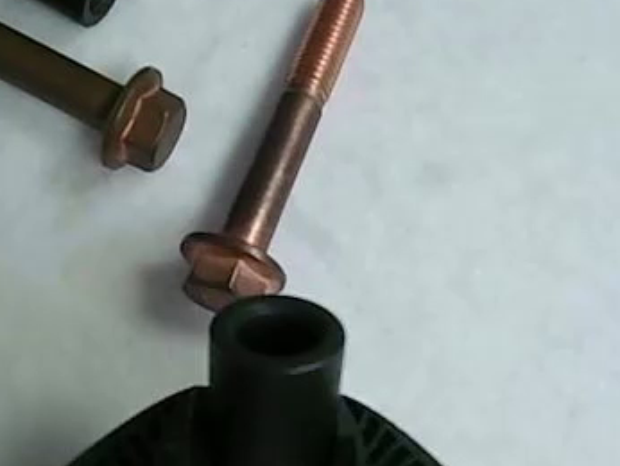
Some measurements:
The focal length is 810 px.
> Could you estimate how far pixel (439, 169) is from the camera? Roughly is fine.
7 inches
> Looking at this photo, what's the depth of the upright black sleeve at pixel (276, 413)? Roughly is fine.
4 inches
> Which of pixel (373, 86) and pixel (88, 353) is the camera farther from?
pixel (373, 86)
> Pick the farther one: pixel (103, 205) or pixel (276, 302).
pixel (103, 205)
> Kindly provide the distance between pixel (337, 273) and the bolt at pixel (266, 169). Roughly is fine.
1 inch
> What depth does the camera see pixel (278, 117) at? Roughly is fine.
7 inches
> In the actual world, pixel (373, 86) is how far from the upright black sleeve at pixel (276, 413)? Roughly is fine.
4 inches
